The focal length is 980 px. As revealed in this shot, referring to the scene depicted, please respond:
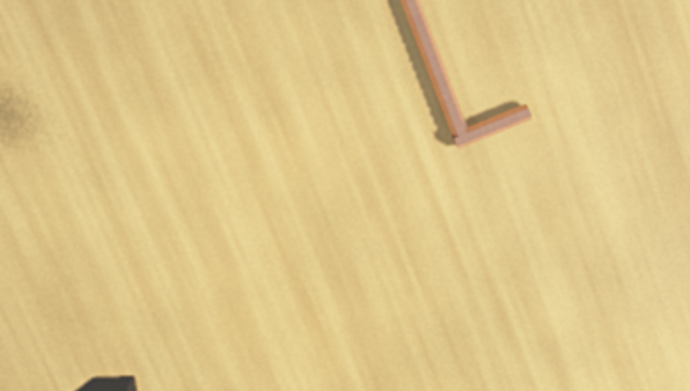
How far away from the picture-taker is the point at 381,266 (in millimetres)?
247

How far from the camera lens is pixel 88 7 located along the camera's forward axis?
0.773ft

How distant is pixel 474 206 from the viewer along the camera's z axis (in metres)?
0.246

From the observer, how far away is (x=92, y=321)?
247mm

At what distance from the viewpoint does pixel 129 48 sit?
237mm
